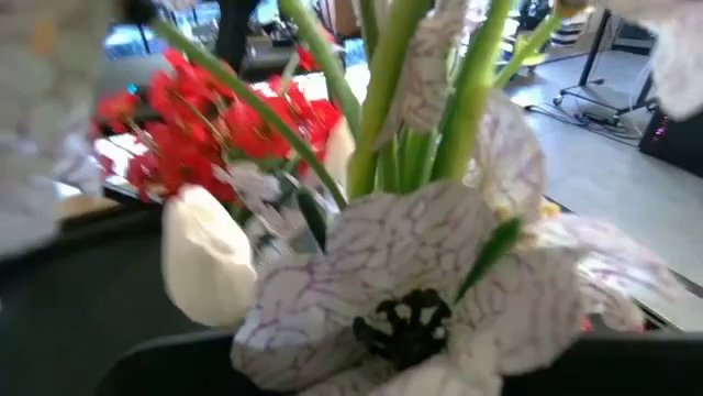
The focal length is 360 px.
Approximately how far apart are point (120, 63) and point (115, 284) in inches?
39.19

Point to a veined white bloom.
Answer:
(412,290)

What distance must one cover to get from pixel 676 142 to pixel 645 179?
41.4 centimetres

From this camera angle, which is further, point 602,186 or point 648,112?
point 648,112

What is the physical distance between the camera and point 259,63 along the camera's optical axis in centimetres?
95.8

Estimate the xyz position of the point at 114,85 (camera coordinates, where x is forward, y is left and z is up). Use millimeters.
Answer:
(1018, 699, 327)

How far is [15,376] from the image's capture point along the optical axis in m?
0.409

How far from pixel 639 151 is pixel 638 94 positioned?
0.852 metres

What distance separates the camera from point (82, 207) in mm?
654

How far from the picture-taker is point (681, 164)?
2283 millimetres

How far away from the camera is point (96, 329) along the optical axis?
45.8cm

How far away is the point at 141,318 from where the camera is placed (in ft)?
1.544

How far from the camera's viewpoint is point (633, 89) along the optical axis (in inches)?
124.65

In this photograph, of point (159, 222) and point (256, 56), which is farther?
point (256, 56)

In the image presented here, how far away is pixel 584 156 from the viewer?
7.904 ft

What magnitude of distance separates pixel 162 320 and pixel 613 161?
2.746 m

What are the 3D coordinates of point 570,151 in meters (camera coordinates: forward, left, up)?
(2.469, -1.485, 0.332)

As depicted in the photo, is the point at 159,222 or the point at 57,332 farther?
the point at 159,222
